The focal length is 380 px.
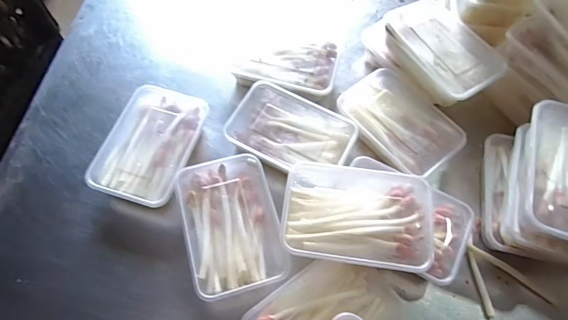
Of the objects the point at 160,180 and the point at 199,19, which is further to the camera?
the point at 199,19

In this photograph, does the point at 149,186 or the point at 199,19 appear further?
the point at 199,19

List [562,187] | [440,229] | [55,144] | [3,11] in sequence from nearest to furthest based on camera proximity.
[562,187] → [440,229] → [55,144] → [3,11]

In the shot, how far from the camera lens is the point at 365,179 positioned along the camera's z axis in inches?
18.06

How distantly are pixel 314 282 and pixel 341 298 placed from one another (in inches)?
1.39

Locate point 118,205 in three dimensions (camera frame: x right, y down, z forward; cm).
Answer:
(-21.9, 6.0, 49.9)

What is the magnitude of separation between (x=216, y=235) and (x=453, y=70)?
381mm

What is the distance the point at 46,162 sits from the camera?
522mm

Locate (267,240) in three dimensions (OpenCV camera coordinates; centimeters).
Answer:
(-2.1, 10.4, 48.9)

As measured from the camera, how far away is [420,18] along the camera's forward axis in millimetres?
546

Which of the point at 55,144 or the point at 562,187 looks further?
the point at 55,144

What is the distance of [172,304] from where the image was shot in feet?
1.47

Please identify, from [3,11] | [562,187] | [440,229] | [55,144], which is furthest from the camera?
[3,11]

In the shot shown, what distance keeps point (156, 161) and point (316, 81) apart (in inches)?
9.91

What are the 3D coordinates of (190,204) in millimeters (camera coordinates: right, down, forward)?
(-115, 54, 466)

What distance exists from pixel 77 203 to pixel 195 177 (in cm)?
16.3

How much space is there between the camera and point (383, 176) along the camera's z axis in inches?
17.97

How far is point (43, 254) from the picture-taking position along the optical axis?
46.7cm

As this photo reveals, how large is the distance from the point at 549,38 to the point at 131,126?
1.804ft

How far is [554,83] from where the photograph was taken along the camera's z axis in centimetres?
47.8

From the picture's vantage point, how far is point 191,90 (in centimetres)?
57.6

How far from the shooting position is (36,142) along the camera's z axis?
534 mm

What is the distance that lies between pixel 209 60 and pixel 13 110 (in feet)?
1.13
